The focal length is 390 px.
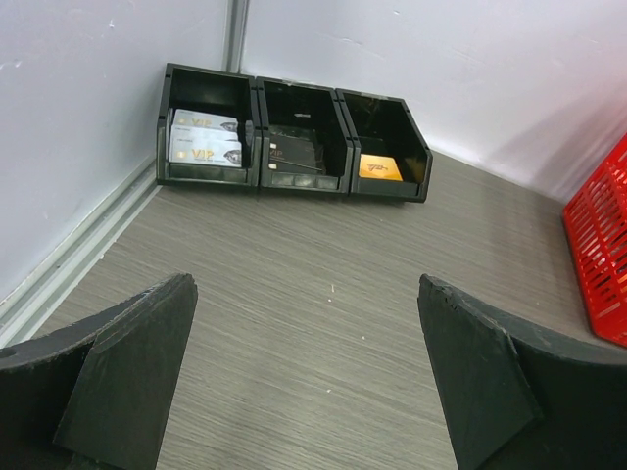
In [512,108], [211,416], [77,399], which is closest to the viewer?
[77,399]

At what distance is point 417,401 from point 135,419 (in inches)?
13.64

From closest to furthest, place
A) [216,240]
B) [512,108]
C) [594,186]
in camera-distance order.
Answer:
1. [216,240]
2. [594,186]
3. [512,108]

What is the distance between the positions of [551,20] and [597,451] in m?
0.663

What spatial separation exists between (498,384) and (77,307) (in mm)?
382

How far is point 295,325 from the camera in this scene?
0.406 metres

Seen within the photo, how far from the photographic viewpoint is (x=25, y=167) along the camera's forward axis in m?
0.351

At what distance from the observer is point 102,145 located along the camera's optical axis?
44.6 centimetres

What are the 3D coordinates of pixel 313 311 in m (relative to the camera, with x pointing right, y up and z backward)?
(-0.001, -0.082, -0.422)

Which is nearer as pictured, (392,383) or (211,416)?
(211,416)

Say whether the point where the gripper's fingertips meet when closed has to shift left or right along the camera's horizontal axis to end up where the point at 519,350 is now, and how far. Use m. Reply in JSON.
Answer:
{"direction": "right", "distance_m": 0.046}

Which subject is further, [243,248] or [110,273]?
[243,248]

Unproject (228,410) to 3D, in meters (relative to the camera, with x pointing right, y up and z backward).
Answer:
(-0.076, -0.153, -0.338)

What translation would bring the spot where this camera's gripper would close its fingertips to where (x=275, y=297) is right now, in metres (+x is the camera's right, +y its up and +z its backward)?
(-0.039, -0.047, -0.272)

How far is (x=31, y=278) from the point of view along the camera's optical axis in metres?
0.402

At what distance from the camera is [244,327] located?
39.0cm

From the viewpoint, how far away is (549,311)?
512mm

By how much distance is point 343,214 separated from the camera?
0.527m

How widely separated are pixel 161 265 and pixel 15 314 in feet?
0.462

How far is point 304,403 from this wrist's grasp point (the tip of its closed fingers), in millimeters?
249

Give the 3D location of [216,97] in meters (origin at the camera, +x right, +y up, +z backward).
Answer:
(-0.144, 0.204, -0.560)

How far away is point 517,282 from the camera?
0.533m

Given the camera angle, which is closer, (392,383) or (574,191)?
(392,383)

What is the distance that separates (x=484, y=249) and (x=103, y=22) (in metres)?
0.544

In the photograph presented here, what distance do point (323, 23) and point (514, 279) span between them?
0.501 meters

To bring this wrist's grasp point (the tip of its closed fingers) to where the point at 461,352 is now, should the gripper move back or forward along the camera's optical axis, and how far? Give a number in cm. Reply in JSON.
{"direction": "back", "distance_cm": 4.2}

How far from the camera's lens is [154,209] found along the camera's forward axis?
454 millimetres
